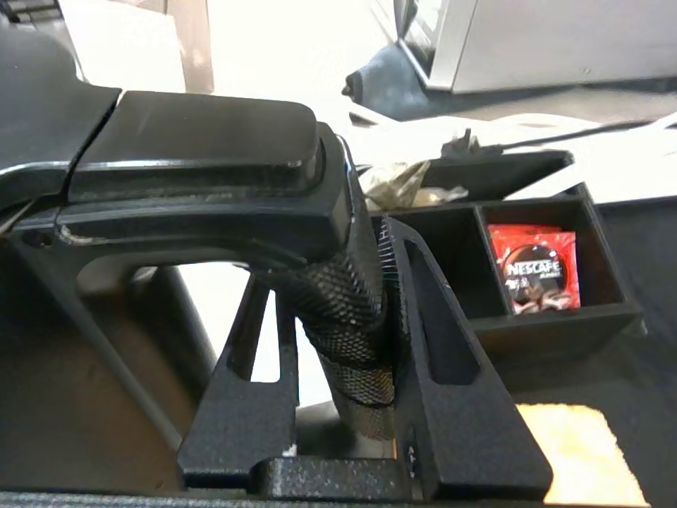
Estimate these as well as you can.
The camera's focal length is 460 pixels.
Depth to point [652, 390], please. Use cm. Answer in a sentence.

That's 32.6 cm.

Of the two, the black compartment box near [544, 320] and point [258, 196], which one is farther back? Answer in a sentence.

The black compartment box near [544, 320] lies farther out.

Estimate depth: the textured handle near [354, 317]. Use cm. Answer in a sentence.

I'd say 9.5 cm.

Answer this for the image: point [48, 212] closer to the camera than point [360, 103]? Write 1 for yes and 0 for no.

1

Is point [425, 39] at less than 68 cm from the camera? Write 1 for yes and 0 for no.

1

